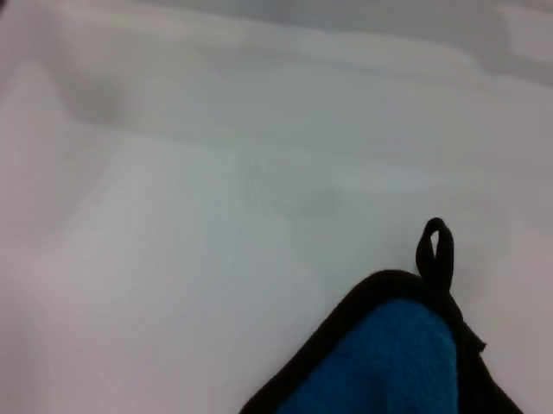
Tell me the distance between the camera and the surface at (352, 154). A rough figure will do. 10 in
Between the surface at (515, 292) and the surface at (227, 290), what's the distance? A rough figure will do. 5 in
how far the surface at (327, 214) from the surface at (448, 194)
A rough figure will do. 2 in
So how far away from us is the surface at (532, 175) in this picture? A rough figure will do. 10 in
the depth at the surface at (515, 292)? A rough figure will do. 9 in
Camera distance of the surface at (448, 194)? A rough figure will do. 10 in
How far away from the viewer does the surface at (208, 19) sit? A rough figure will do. 11 in
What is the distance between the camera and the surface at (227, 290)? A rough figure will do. 9 in
